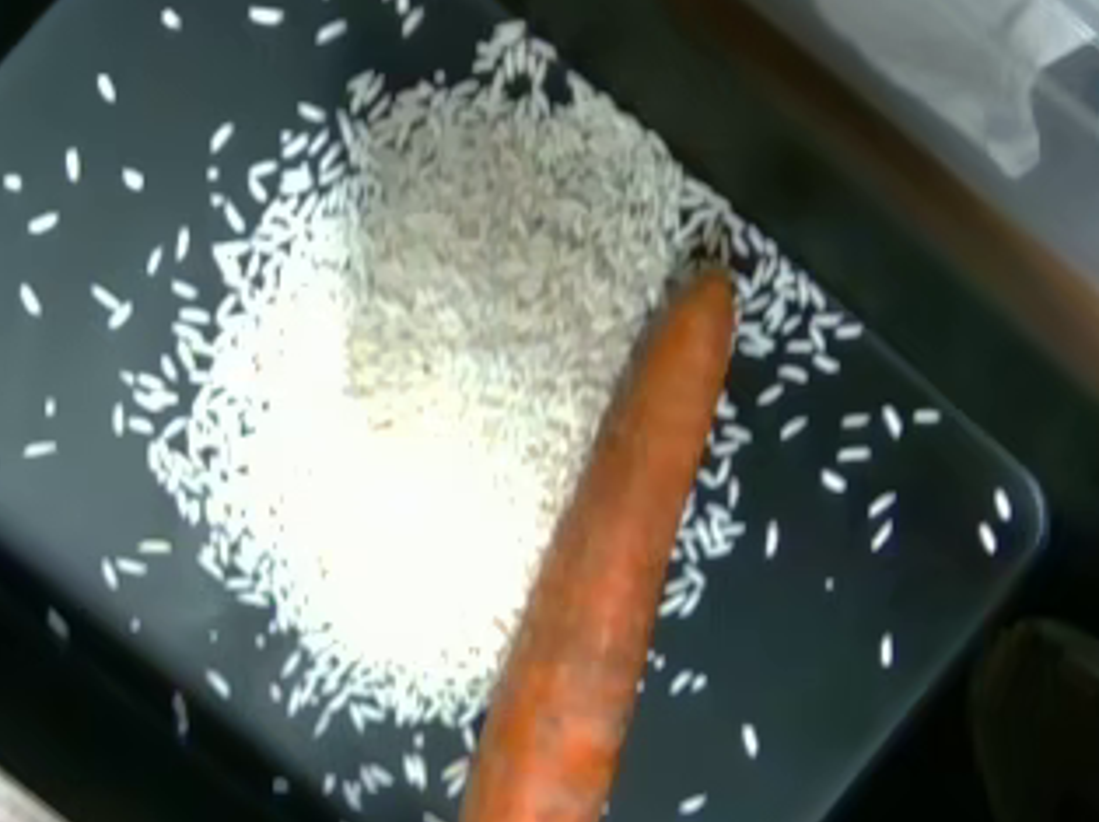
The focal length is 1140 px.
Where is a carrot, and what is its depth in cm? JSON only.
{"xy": [544, 767], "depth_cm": 22.4}
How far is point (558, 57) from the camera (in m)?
0.250
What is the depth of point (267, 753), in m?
0.247
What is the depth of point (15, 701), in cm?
22.8
